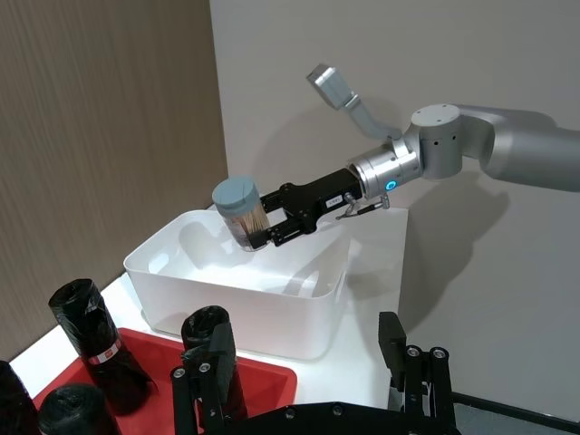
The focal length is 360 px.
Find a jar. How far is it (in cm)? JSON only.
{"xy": [236, 197], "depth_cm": 38.6}
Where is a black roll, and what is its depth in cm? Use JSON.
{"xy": [73, 410], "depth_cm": 23.3}
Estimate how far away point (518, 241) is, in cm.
85.1
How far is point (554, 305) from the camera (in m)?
0.890
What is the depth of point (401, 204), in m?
0.896
